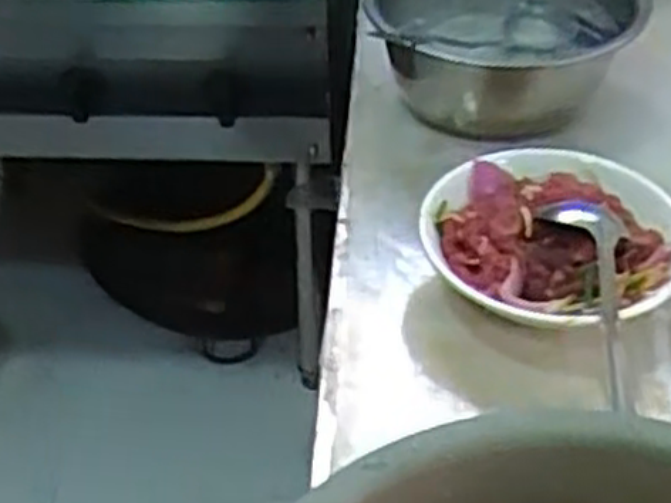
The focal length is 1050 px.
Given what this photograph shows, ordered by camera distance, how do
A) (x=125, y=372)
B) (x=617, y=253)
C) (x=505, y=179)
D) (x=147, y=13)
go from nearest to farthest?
(x=617, y=253) < (x=505, y=179) < (x=147, y=13) < (x=125, y=372)

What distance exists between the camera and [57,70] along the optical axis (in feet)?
3.944

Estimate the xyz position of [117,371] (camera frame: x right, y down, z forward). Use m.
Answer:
(-0.322, 0.178, 1.534)

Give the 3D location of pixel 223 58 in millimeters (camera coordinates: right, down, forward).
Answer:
(-125, -215, 1173)

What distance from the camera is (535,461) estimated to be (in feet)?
1.579

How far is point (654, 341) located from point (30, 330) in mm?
1141

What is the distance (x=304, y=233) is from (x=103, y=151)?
0.887 ft

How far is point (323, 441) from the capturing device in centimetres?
63.2

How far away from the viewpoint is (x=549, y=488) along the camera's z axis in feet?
1.607

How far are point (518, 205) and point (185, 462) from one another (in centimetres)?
85.8

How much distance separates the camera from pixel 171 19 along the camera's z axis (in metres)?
1.139

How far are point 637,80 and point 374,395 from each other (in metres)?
0.357

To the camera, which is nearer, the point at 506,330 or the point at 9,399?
the point at 506,330

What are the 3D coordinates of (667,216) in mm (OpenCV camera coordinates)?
(210, -22, 698)

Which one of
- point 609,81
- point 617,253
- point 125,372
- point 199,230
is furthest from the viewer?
point 125,372

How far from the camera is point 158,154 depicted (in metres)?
1.190

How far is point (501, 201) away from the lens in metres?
0.710

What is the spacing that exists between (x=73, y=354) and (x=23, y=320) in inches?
3.97

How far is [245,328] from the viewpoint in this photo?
58.17 inches

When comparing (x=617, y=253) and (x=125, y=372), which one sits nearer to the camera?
(x=617, y=253)

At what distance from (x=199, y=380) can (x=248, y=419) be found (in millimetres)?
104

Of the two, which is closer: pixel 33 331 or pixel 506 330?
pixel 506 330

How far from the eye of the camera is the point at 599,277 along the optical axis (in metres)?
0.654
